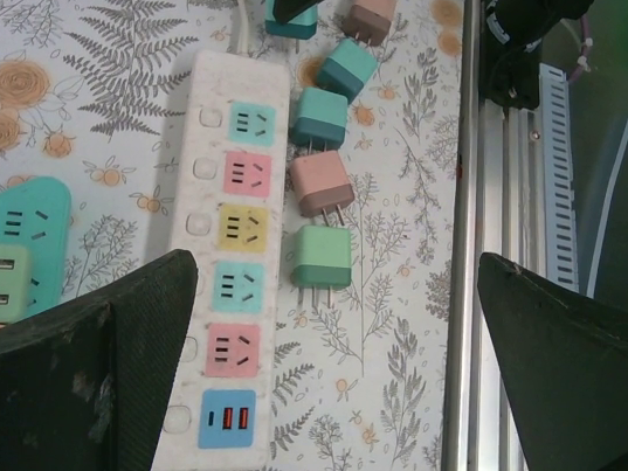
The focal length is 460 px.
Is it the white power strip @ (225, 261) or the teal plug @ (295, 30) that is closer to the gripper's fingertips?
The white power strip.
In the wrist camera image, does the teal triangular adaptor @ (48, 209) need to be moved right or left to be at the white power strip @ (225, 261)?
Right.
